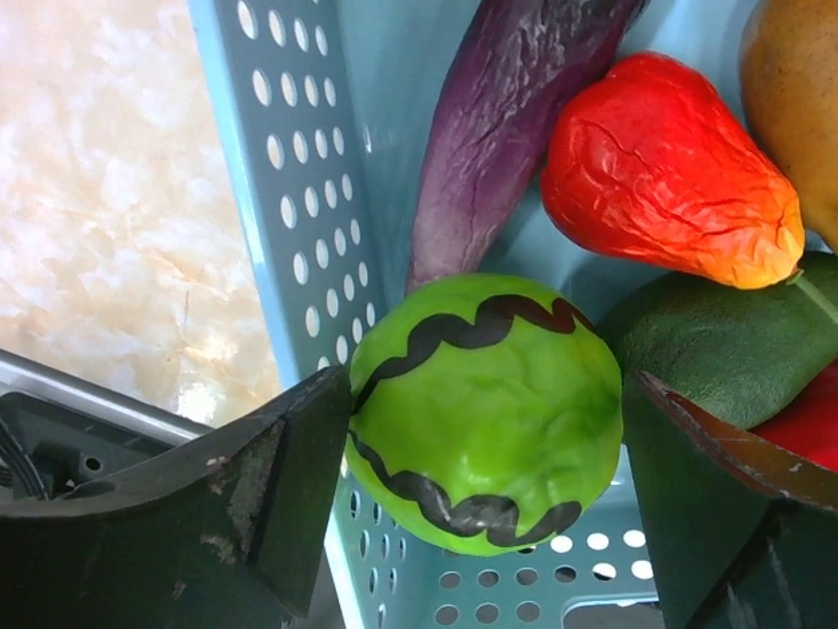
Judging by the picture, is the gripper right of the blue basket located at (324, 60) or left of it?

right

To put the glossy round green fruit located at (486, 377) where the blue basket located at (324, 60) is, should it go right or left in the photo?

left

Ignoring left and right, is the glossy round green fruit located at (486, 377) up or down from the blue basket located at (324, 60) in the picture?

down

